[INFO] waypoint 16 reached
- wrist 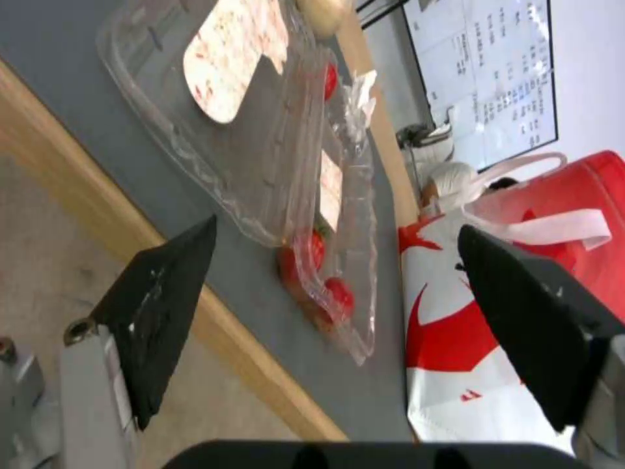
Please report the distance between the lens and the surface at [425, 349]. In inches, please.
15.8 inches.

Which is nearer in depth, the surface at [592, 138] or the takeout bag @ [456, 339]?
The takeout bag @ [456, 339].

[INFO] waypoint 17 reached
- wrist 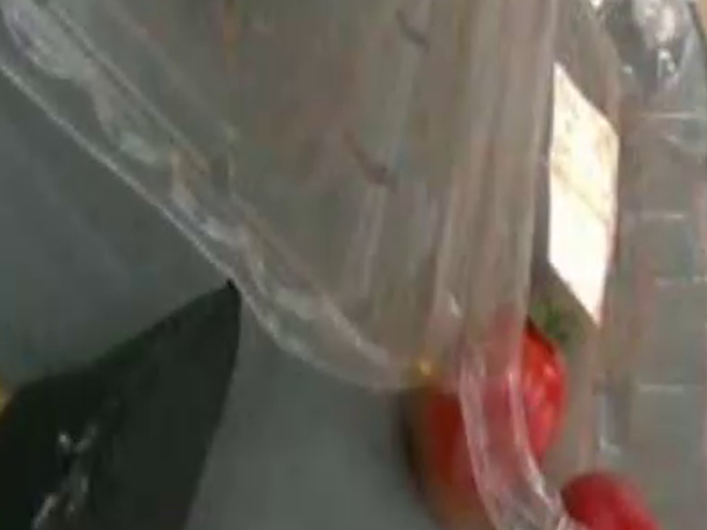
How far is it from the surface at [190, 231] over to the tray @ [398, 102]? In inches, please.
2.6 inches.

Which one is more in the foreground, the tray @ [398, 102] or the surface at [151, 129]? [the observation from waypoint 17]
The surface at [151, 129].

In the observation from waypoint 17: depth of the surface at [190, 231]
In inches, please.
5.4 inches.

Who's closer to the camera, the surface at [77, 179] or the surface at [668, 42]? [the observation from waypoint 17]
The surface at [77, 179].

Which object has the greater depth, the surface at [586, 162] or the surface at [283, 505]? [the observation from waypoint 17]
The surface at [586, 162].

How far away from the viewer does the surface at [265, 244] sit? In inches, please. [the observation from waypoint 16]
7.2 inches.

